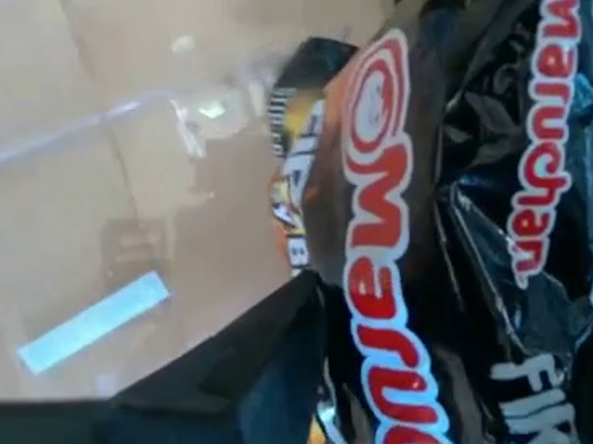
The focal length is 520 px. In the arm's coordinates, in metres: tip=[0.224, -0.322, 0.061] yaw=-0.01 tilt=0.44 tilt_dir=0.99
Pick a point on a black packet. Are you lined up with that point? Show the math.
Black packet: at (455, 226)
Spot straight below the gripper: (422, 298)
Error right in the image ≈ -0.009 m (measured in the arm's xy plane; from this camera angle, the point appears right of the landing spot)
Error up in the image ≈ 0.016 m
Image right, in the arm's axes = (cos(yaw), sin(yaw)) = (cos(-0.01), sin(-0.01)) = (1.000, -0.010)
Image up, in the arm's axes = (-sin(yaw), cos(yaw)) = (0.010, 1.000)
Move = error right · image right + error up · image up = -0.009 · (1.000, -0.010) + 0.016 · (0.010, 1.000) = (-0.009, 0.016) m
New position = tip + move = (0.224, -0.322) + (-0.009, 0.016) = (0.215, -0.306) m
Length of the move = √((-0.009)² + 0.016²) = 0.018 m
Lined up (within 0.02 m)? 0.018 < 0.02, so yes
